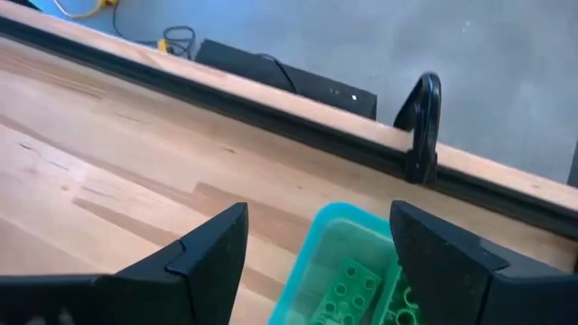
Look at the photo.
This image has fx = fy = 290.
1. What distance along the pointing axis separates the jaws from the translucent green tray seen at (336, 228)? Answer in millimetres.
Approximately 130 mm.
2. Give the two-axis move, ignoring depth, that centers the gripper on the translucent green tray seen at (336, 228). Answer in millimetres.
27 mm to the right and 92 mm down.
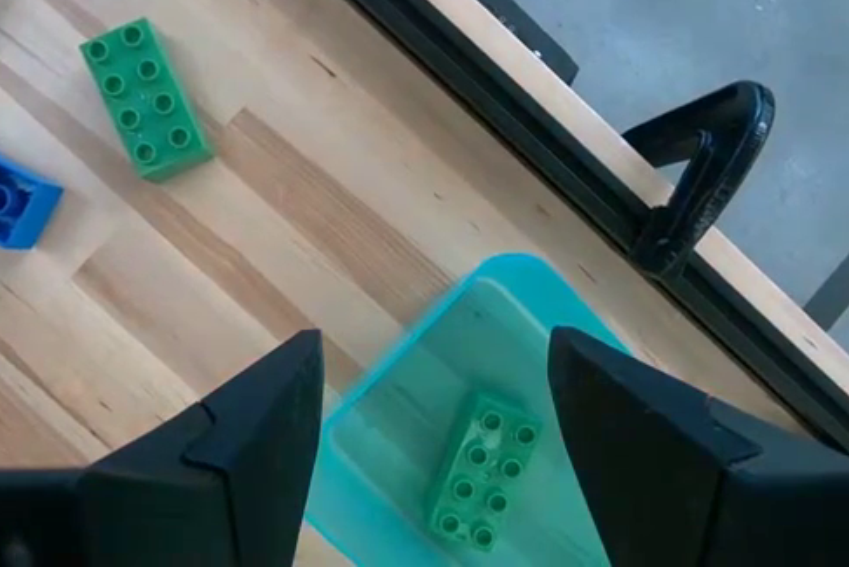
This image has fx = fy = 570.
3. What distance along the pointing axis separates the jaws from the green block seen at (485, 473)? Answer in millimetres.
Approximately 108 mm.
4. Give the two-axis move, ignoring depth, that centers the gripper on the green block seen at (485, 473). Answer in millimetres.
33 mm to the right and 126 mm down.
